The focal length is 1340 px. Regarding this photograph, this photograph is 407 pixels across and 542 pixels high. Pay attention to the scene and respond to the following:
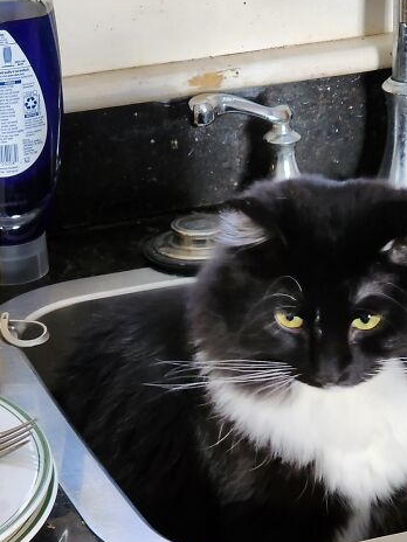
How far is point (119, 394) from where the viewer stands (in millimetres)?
1109

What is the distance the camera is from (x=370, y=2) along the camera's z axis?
142 centimetres

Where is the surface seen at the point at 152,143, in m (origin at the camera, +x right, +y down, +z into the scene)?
(-0.05, -0.13, 1.36)

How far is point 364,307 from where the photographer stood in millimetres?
1026

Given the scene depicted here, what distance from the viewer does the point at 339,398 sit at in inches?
41.0

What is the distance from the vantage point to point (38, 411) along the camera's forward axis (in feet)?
3.39

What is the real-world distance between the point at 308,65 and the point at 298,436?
49cm

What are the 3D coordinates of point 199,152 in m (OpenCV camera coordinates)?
(0.00, -0.12, 1.38)

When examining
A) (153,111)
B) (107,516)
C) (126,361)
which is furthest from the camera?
(153,111)

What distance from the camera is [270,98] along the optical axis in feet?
4.54

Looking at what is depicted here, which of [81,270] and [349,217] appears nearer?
[349,217]

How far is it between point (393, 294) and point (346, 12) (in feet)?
1.56

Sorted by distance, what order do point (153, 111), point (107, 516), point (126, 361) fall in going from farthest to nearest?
point (153, 111)
point (126, 361)
point (107, 516)

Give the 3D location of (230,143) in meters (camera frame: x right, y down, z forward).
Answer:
(0.03, -0.13, 1.38)

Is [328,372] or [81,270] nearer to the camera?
[328,372]

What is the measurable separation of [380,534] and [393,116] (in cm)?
50

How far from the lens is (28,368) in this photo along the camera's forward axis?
1104 mm

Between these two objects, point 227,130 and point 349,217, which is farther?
point 227,130

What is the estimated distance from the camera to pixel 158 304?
3.90ft

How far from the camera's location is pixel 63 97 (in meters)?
1.32

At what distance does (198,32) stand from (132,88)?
98mm

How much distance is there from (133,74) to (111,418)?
0.41 m

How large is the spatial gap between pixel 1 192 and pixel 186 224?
19 centimetres
